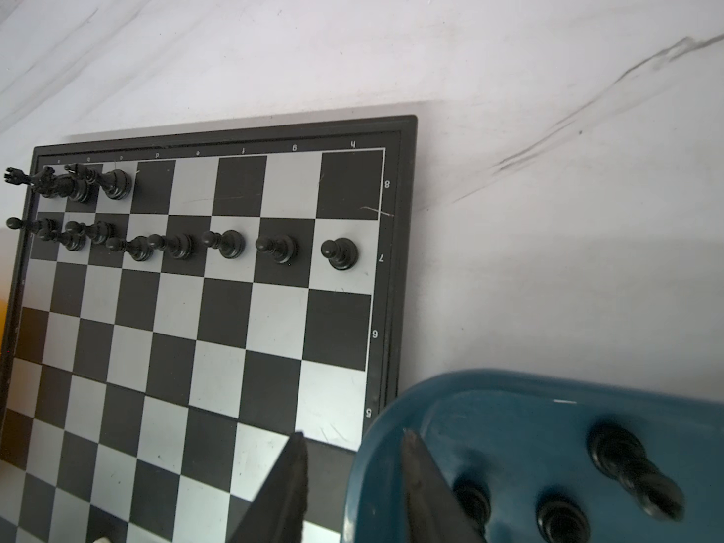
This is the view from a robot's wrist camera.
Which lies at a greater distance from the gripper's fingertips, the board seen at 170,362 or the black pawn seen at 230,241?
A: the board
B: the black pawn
A
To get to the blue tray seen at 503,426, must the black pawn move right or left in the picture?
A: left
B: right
B
